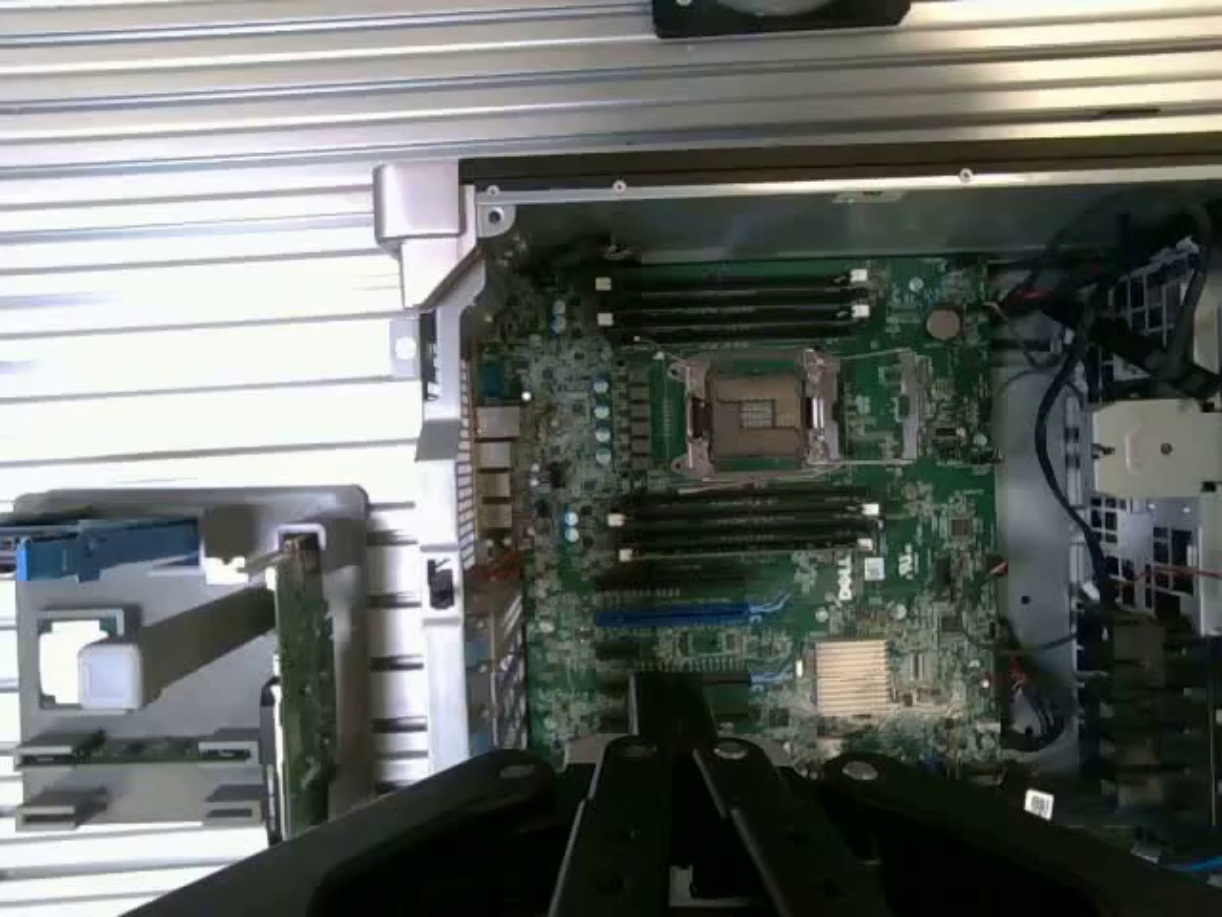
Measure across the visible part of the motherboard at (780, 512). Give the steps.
Real size ≈ 29.4 cm
Edge pixels: (496, 508), (993, 516)
Size in the image = √((993 − 496)² + (516 − 508)²) = 497 px
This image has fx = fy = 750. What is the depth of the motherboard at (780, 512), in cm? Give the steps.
Depth = focal length × real size ÷ size in the image = 750 × 29.4 ÷ 497 = 44.4 cm
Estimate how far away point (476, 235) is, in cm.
29.7
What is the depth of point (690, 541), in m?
0.443
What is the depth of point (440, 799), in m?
0.093
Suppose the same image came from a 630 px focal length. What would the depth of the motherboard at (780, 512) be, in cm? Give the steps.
Depth = focal length × real size ÷ size in the image = 630 × 29.4 ÷ 497 = 37.3 cm
